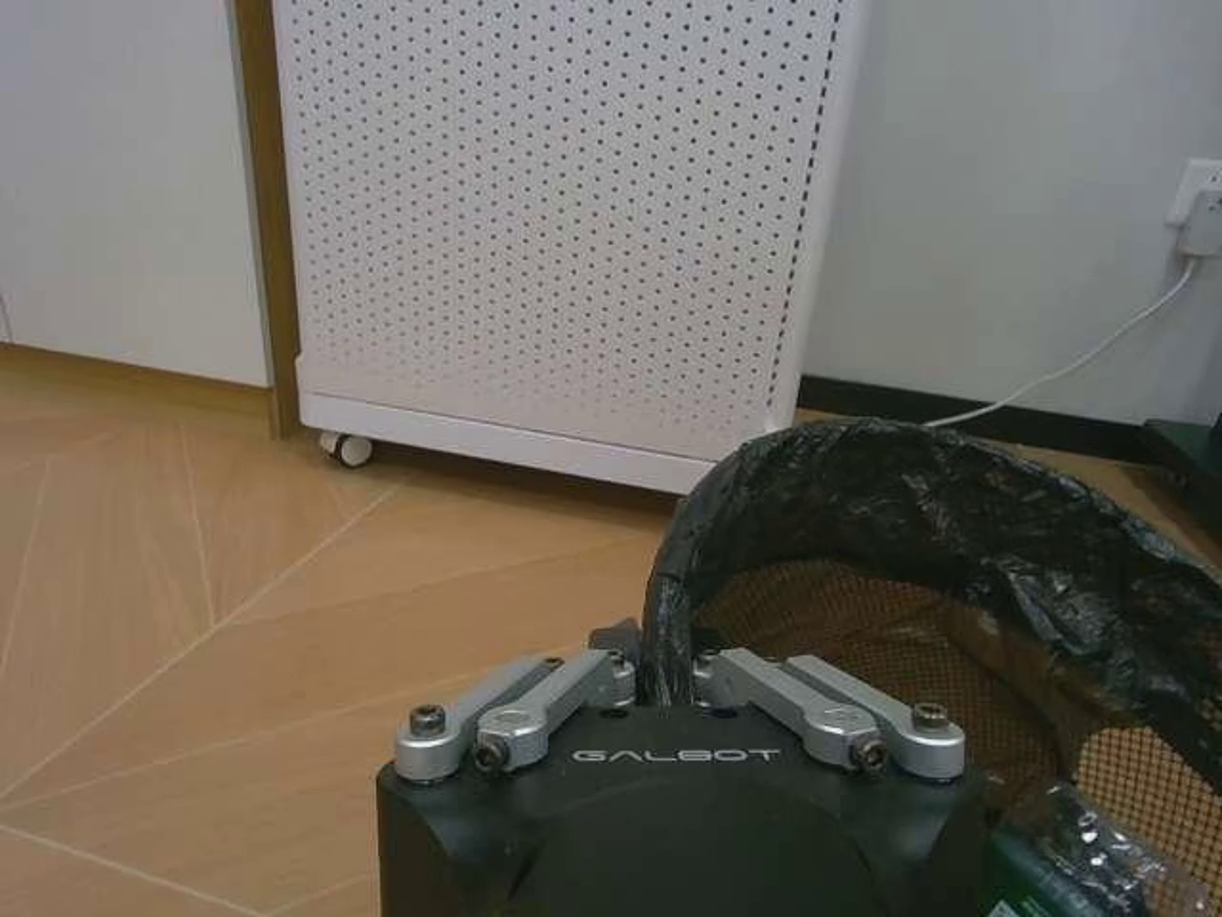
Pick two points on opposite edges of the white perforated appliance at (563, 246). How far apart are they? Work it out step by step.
Physical size ~ 53.7 cm
Opposite edges: (294, 246), (821, 246)
Size in the image = 821 - 294 = 527 px
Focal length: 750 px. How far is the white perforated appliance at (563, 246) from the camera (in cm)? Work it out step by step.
Distance = focal length * physical size / size in the image = 750 * 53.7 / 527 = 76.4 cm
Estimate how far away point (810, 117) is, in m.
0.63
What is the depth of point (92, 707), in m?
0.52
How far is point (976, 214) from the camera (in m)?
1.09
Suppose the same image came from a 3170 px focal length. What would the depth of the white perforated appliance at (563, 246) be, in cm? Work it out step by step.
Distance = focal length * physical size / size in the image = 3170 * 53.7 / 527 = 323.0 cm
